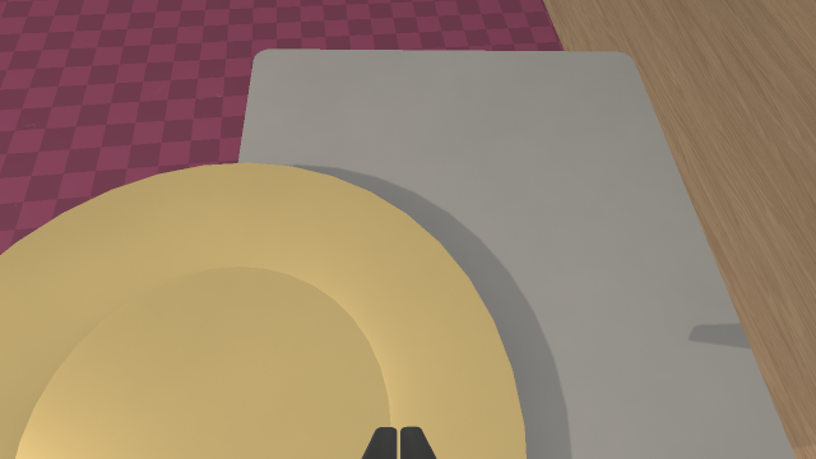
(1) how much do we translate the arm in the plane perpendicular to the gripper's axis to target the plate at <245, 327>
Report lengths in inches. A rough figure will do. Number only. Use signs: + is right and down.
Solution: (-3, 0)
(2) Is the point at <613, 420> left or right of the robot hand?
Solution: right
(3) Where's the point at <717, 307> relative to you, gripper frame, all three ways in inches? A rough figure will do. Number only. Use signs: + is right and down and forward.
Solution: (7, 0, 4)
(4) Going 5.9in along the direction the fingers point: short of the plate still? Write 1 for yes and 0 for no.
Solution: 0
(5) how far left-right is the point at <695, 249> relative to the hand
Report lengths in inches. A rough figure will do. Number only. Count right as positive.
Solution: 7
